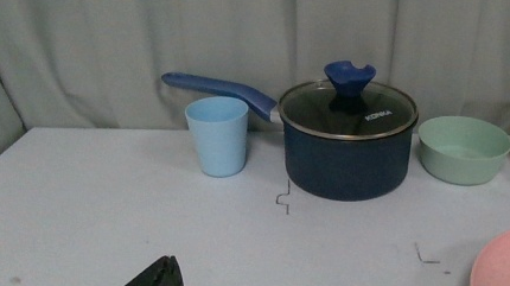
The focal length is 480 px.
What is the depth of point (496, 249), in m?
0.453
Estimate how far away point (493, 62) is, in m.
0.640
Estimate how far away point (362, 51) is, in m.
0.620
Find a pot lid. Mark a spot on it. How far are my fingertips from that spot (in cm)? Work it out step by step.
Where the fingertips would meet: pixel (362, 260), depth ≈ 10.2 cm
Pot lid: pixel (301, 107), depth ≈ 56.8 cm
Forward = object depth − fingertip depth = 56.8 − 10.2 = 46.6 cm
Right of the fingertips ≈ -3.2 cm
Down from the fingertips ≈ -8.6 cm
Straight-line distance = √(forward² + right² + down²) = √(46.6² + (-3.2)² + (-8.6)²) = 47.5 cm
